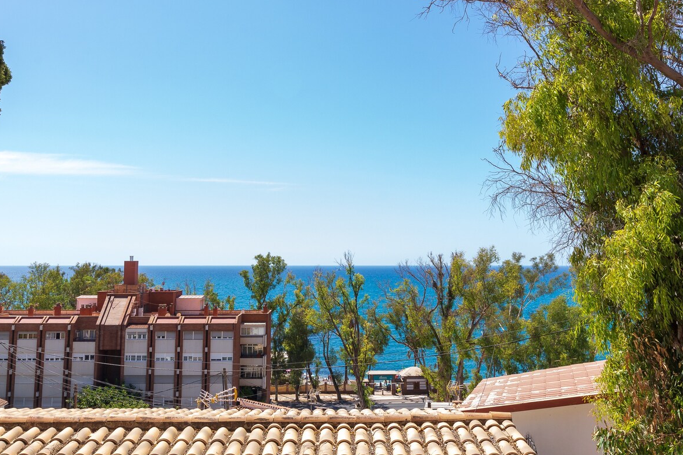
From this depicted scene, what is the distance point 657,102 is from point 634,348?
9.41 feet

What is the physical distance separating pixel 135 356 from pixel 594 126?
3776cm

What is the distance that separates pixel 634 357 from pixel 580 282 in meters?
1.02

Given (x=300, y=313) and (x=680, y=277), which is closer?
(x=680, y=277)

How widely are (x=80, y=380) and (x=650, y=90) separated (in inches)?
1568

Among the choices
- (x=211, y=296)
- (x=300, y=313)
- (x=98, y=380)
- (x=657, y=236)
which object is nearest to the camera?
(x=657, y=236)

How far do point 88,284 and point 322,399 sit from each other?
110 ft

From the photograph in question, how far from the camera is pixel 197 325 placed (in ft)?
127

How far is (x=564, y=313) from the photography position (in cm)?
3996

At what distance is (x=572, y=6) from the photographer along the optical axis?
263 inches

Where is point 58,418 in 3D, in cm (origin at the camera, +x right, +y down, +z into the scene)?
(-339, 229, 670)

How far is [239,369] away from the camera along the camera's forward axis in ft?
129

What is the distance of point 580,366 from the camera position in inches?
411

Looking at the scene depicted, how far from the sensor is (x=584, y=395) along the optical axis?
7.34 m

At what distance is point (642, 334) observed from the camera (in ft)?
21.0

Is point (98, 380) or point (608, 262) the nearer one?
point (608, 262)

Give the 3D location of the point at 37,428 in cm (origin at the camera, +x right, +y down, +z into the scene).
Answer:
(-359, 238, 661)

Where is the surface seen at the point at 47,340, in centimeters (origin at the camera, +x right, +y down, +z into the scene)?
(-1988, 765, 3784)

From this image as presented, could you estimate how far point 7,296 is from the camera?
64566 mm

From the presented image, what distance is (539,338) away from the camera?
126ft

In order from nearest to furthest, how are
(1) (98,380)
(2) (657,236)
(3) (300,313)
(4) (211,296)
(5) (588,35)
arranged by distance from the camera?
1. (2) (657,236)
2. (5) (588,35)
3. (1) (98,380)
4. (3) (300,313)
5. (4) (211,296)

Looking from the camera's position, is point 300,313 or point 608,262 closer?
point 608,262

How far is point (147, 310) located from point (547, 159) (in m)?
40.8
